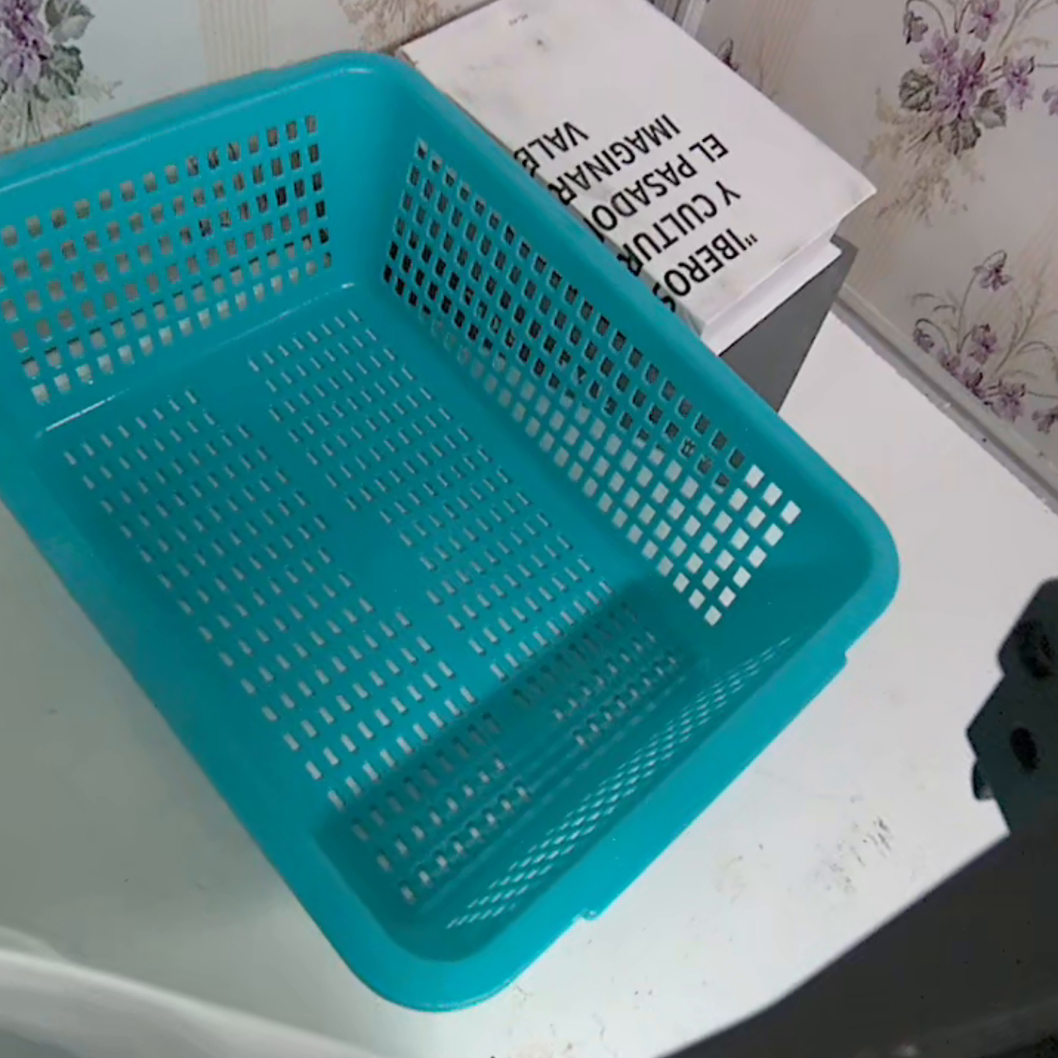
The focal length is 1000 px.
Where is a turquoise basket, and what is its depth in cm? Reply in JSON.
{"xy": [466, 563], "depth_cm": 47.2}
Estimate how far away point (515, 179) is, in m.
0.454
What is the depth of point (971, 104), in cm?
60.2
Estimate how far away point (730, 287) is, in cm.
48.7
